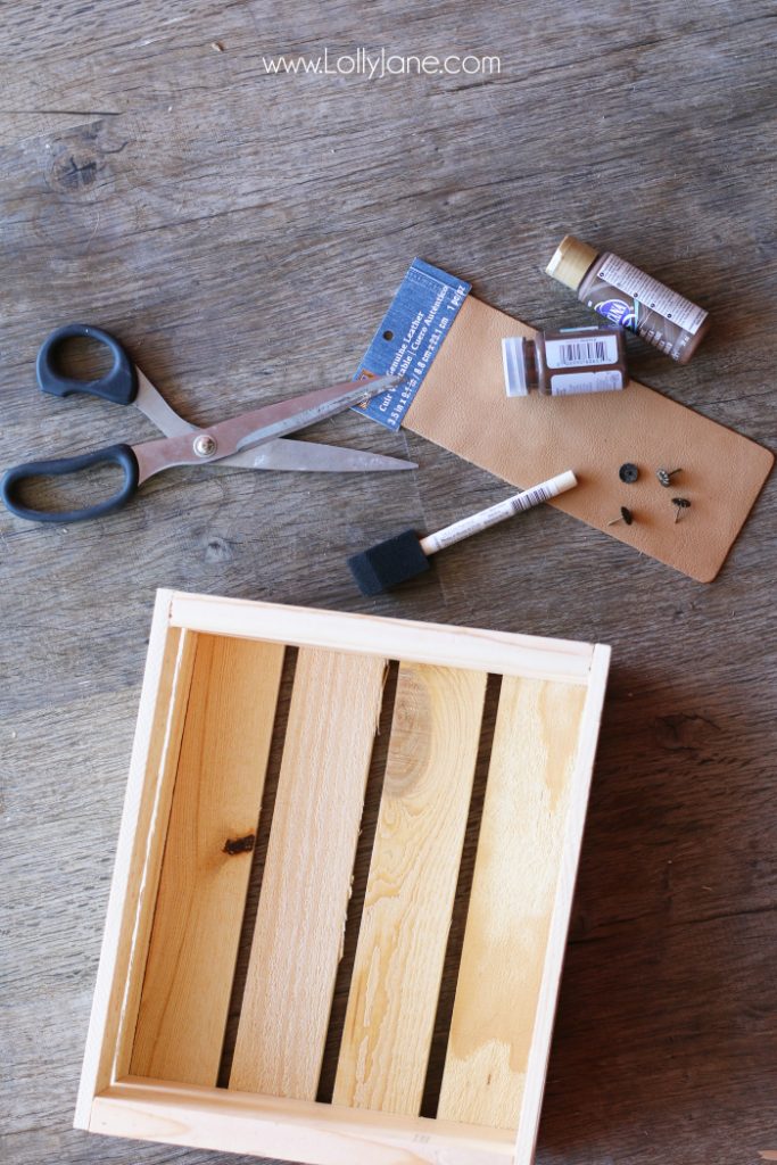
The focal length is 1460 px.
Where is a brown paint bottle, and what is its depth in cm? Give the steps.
Location: (630, 298)
Endpoints: (555, 251), (700, 341)
Size in the image = √((700 - 555)² + (341 - 251)²) = 171 px
Real size ≈ 9.4 cm
Distance from the camera = focal length · real size / size in the image = 1460 · 9.4 / 171 = 80.3 cm
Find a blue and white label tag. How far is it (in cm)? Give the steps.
Location: (410, 337)
Endpoints: (375, 420), (439, 270)
Size in the image = √((439 - 375)² + (420 - 270)²) = 163 px
Real size ≈ 9.3 cm
Distance from the camera = focal length · real size / size in the image = 1460 · 9.3 / 163 = 83.3 cm
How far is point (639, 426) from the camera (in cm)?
82.3
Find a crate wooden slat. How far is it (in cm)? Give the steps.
Location: (512, 900)
Endpoints: (477, 1123), (543, 683)
Size in the image = √((543 - 477)² + (1123 - 683)²) = 445 px
Real size ≈ 23.4 cm
Distance from the camera = focal length · real size / size in the image = 1460 · 23.4 / 445 = 76.8 cm
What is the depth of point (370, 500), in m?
0.826
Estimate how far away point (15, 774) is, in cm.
83.2
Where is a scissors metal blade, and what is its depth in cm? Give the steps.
Location: (255, 426)
Endpoints: (139, 465), (399, 379)
Size in the image = √((399 - 139)² + (465 - 379)²) = 274 px
Real size ≈ 15.4 cm
Distance from the camera = focal length · real size / size in the image = 1460 · 15.4 / 274 = 82.1 cm
